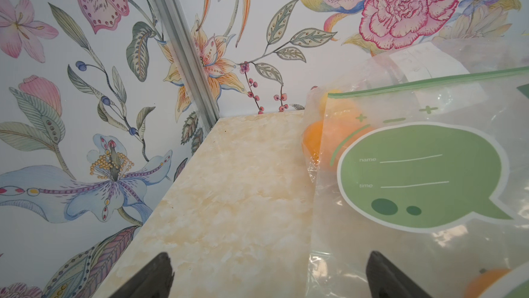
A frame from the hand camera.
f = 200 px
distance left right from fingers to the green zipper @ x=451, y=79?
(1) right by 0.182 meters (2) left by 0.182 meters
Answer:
(1) right by 0.182 meters
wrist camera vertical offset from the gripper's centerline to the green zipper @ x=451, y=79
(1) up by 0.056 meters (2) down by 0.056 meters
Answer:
(1) up by 0.056 meters
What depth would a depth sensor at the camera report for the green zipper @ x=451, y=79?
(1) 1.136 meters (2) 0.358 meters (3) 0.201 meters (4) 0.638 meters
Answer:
(3) 0.201 meters
